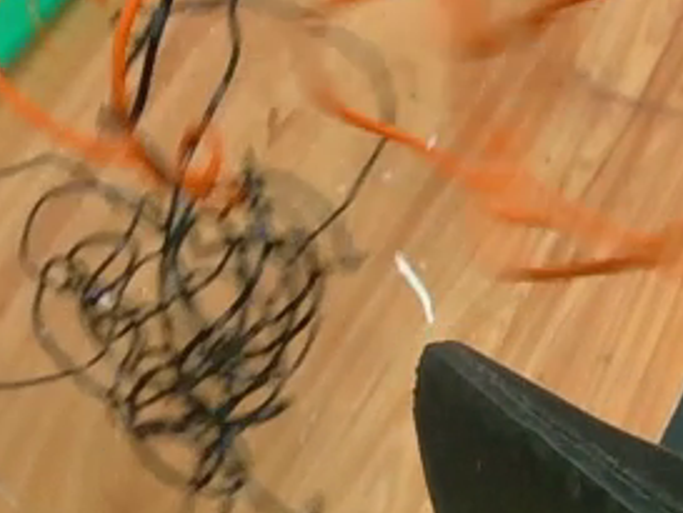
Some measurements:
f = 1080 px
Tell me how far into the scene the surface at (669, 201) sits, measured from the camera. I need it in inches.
19.9 in from the camera.

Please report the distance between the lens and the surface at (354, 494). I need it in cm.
Estimated at 44.3 cm.

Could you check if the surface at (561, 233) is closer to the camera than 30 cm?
no

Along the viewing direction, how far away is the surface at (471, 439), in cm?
That's 13.2 cm.

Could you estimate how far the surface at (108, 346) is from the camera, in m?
0.460 m.

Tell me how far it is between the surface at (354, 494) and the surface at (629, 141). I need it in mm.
I'd say 204 mm.

